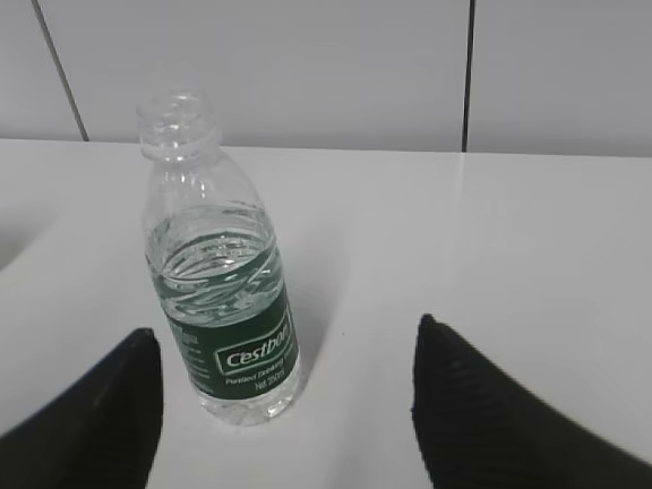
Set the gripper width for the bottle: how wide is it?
About 0.059 m

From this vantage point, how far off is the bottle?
About 0.238 m

